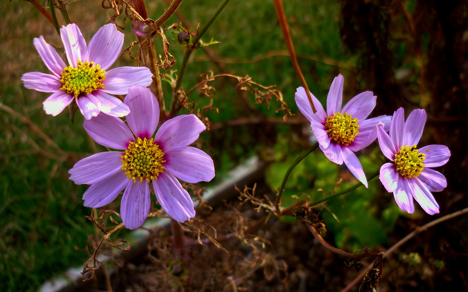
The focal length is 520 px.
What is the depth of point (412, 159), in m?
0.276
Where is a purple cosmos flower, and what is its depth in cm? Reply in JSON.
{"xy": [144, 161], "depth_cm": 25.6}
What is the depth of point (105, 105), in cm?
23.6
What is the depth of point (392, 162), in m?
0.276
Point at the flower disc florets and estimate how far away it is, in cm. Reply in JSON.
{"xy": [82, 78], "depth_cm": 23.7}
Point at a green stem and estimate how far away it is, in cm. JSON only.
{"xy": [344, 191], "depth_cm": 26.0}
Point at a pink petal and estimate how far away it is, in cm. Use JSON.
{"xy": [96, 167], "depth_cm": 25.1}
